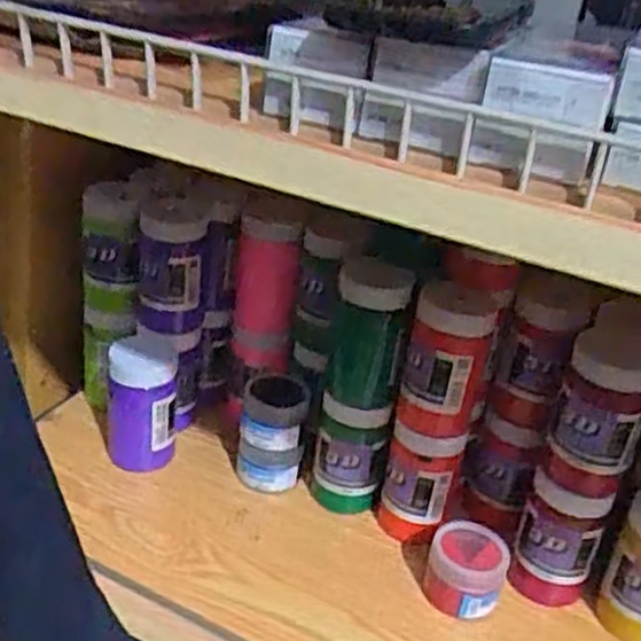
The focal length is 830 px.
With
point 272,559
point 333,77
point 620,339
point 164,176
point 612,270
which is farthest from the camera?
point 164,176

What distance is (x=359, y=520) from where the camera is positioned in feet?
2.438

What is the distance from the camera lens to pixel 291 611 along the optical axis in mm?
654

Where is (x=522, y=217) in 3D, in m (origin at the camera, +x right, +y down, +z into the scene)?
(0.092, -0.047, 0.381)

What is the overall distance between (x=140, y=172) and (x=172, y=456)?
0.892 feet

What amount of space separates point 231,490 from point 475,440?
22.8 cm

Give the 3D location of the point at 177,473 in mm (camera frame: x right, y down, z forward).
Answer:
(-134, 142, 777)

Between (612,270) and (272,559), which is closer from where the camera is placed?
(612,270)

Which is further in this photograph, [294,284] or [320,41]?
[294,284]

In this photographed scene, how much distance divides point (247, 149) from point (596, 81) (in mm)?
184

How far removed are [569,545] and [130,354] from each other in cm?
40.0

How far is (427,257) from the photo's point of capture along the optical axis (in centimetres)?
66.5

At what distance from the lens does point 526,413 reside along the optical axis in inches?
27.16

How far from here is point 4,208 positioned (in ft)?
2.804

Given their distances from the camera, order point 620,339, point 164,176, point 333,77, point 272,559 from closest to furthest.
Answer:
point 333,77, point 620,339, point 272,559, point 164,176

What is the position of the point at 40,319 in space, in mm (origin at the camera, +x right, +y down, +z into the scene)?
(-308, -1, 908)

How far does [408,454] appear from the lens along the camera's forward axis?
0.694 m

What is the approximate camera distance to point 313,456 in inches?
29.06

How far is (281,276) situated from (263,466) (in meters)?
0.175

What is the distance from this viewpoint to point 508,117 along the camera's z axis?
0.380m

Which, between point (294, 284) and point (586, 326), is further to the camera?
point (294, 284)

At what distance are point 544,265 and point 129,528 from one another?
471mm

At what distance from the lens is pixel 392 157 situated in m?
0.416
